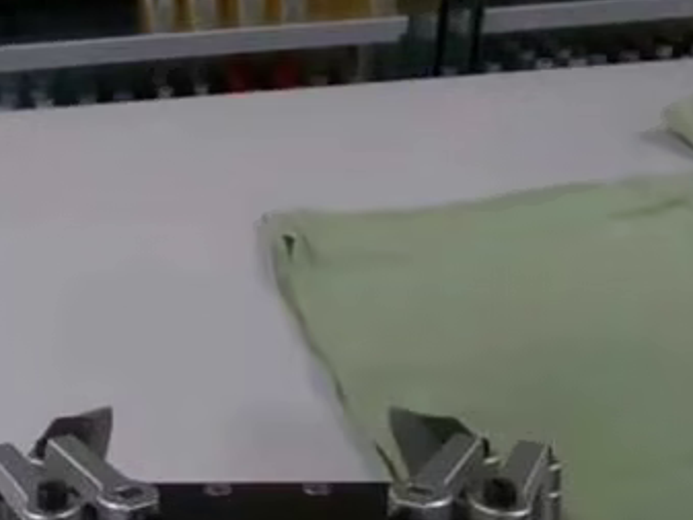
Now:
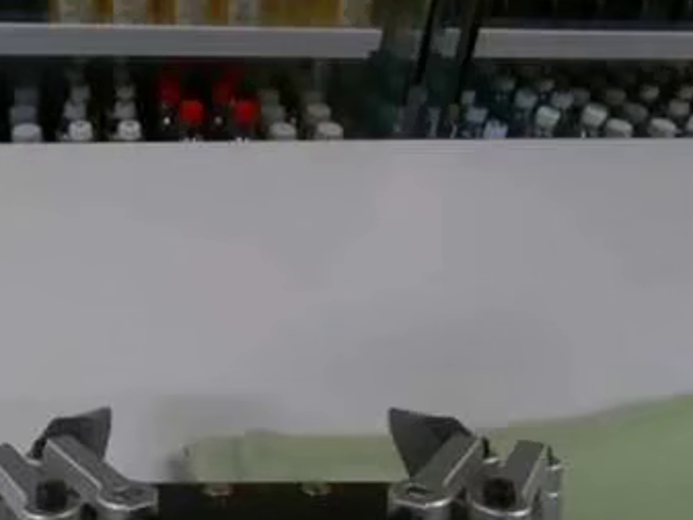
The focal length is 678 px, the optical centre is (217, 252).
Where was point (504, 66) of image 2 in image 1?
[524, 40]
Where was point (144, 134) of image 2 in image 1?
hidden
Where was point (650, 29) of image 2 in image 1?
out of view
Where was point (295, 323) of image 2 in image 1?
[323, 179]
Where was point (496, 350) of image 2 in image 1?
[447, 185]
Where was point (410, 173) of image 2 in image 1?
[405, 101]
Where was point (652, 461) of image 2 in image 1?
[530, 225]
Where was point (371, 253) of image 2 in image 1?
[373, 144]
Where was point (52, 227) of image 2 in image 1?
[172, 143]
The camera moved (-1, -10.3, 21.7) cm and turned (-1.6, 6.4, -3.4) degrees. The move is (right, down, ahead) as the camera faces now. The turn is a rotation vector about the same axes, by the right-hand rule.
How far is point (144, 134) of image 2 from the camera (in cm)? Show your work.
Same point in image 1: hidden, so can't triangulate
Depth ≈ 98.0 cm
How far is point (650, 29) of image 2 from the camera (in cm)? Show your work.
Same point in image 1: out of view, so can't triangulate
Depth ≈ 95.7 cm
